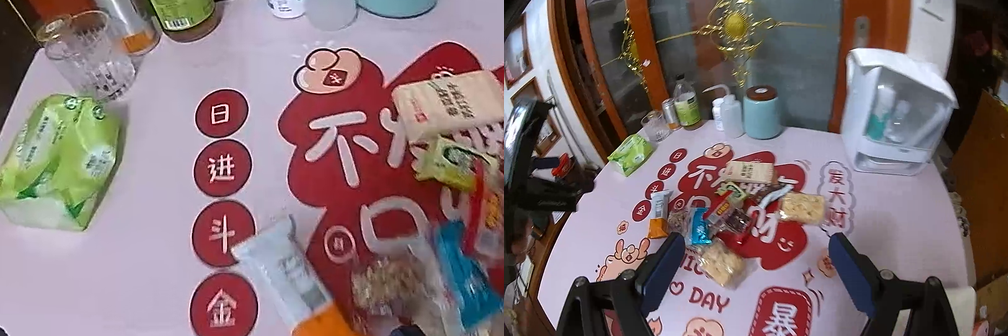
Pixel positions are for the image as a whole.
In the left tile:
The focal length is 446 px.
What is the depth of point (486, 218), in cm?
27.5
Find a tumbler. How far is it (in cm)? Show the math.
Position in the image: (87, 57)
Opposite edges: (59, 71), (119, 39)
Size in pixels = sqrt((119 - 59)^2 + (71 - 39)^2) = 68 px
Physical size: about 7.8 cm
Distance from the camera = focal length * physical size / size in pixels = 446 * 7.8 / 68 = 51.2 cm
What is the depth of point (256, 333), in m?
0.328
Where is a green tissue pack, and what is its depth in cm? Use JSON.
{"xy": [58, 161], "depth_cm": 42.8}
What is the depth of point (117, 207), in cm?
42.7
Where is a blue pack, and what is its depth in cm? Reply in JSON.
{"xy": [469, 284], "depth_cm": 26.3}
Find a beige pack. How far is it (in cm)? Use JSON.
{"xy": [455, 104], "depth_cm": 35.3}
